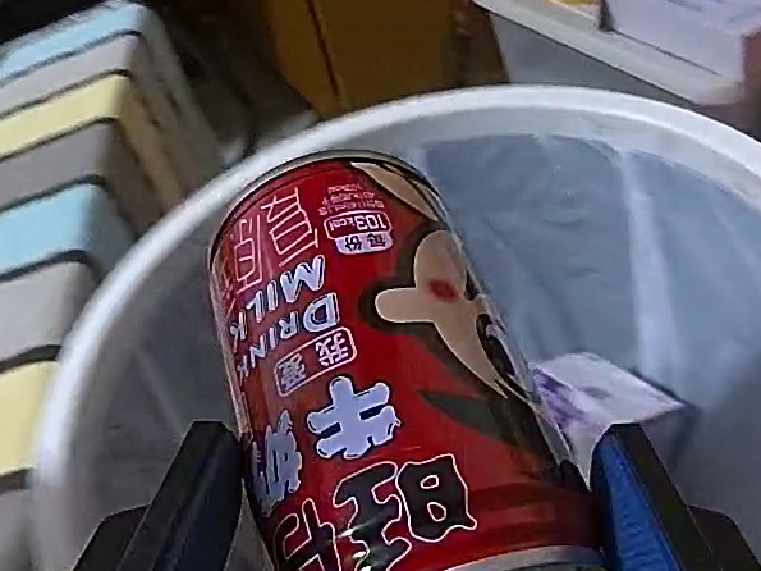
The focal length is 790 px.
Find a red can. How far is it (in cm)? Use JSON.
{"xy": [422, 510], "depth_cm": 9.5}
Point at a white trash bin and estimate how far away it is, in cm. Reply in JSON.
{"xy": [635, 233], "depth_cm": 27.3}
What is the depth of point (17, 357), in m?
0.247
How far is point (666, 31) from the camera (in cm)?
75.2
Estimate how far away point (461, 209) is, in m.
0.297
